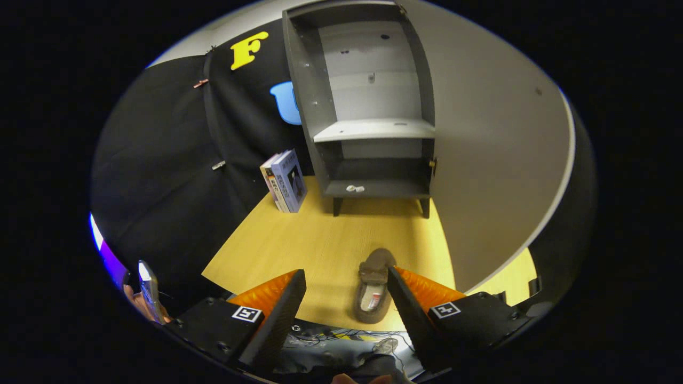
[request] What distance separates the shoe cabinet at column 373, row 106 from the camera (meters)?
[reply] 0.577 m
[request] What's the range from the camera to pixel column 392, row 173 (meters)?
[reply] 0.594 m
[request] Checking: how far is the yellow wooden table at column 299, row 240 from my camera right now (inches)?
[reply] 22.5 in
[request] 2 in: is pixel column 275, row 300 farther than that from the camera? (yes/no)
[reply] yes
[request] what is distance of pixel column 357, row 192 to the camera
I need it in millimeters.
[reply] 532 mm
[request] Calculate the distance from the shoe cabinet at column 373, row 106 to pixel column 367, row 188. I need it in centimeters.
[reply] 36.8 cm
